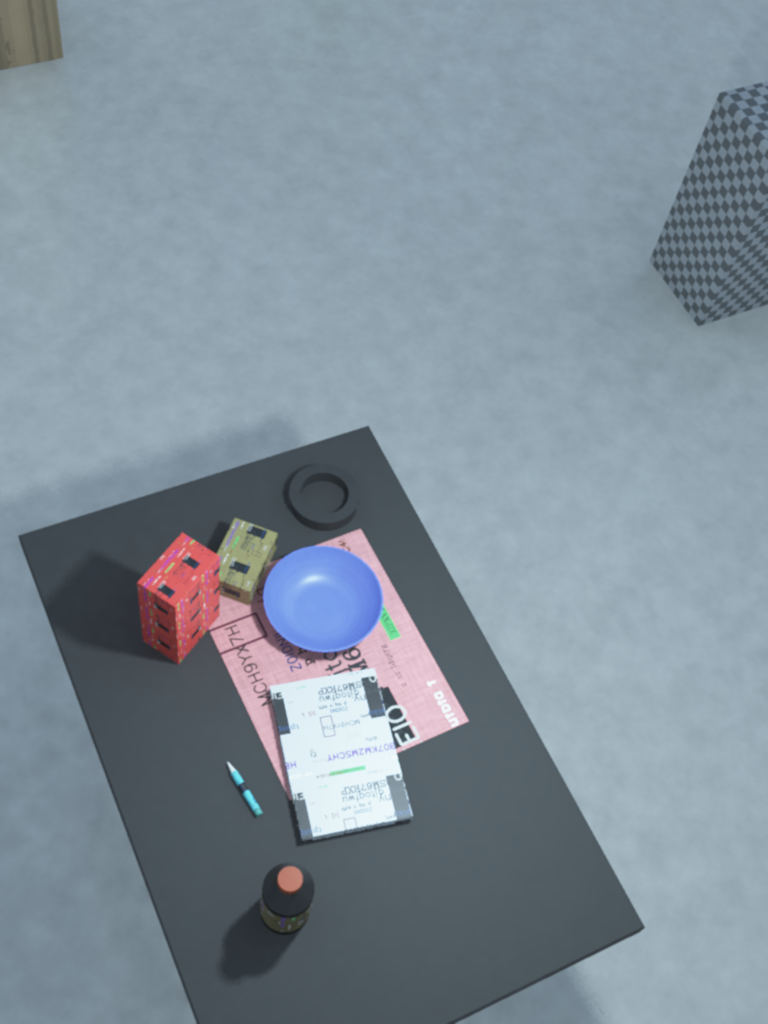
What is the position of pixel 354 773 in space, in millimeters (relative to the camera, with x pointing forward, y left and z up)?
(1705, 40, -358)

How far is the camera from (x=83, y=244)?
3027 millimetres

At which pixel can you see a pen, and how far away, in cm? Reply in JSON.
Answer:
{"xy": [245, 791], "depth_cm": 168.3}

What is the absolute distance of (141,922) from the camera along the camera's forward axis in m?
2.196

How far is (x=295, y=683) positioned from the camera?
69.54 inches

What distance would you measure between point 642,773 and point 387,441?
0.916 meters

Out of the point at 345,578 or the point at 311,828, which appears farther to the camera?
the point at 345,578

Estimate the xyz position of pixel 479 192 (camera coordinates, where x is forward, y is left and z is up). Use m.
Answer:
(3.283, -0.252, 0.843)

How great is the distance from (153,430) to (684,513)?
1.204 m

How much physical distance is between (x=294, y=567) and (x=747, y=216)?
1.544 metres

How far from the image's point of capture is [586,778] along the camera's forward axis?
2.437 metres

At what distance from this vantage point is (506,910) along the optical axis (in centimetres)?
164.7

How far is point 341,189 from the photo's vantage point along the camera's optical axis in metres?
3.230

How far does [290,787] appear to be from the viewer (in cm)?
170.0

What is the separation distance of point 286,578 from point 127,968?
81.0cm

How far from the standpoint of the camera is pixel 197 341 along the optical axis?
9.539ft

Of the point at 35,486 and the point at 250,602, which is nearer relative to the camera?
the point at 250,602

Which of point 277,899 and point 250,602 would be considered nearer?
point 277,899
